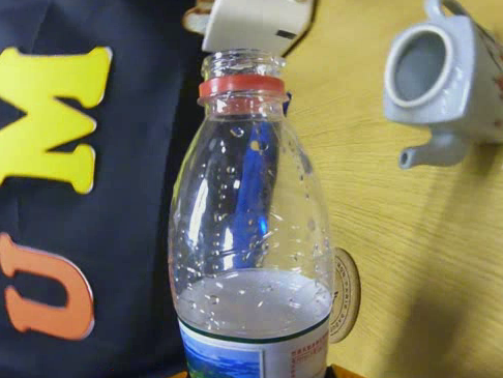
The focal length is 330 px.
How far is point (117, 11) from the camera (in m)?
0.461
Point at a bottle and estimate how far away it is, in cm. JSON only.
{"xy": [250, 243], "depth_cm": 9.9}
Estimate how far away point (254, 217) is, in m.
0.098
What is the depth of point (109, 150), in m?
0.555
